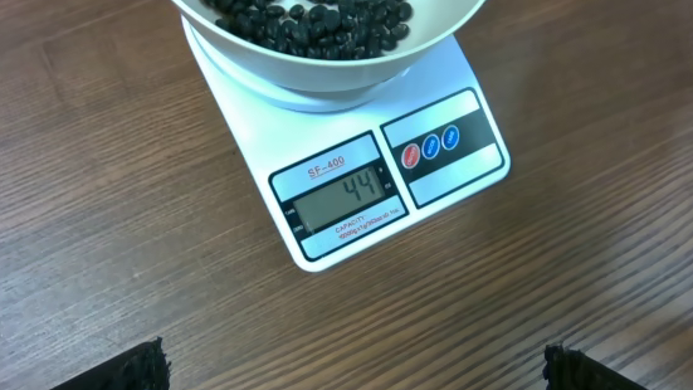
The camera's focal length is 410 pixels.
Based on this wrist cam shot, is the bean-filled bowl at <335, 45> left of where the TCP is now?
yes
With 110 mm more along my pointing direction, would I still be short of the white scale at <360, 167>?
yes
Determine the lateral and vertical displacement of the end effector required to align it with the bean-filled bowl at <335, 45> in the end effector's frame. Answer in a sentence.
The in-plane displacement from the gripper axis to the bean-filled bowl at <335, 45> amounts to 0.017 m to the left and 0.062 m up.
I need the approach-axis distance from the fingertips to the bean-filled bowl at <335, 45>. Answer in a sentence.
Along where the gripper points, the separation between its tips and the bean-filled bowl at <335, 45> is 0.168 m.
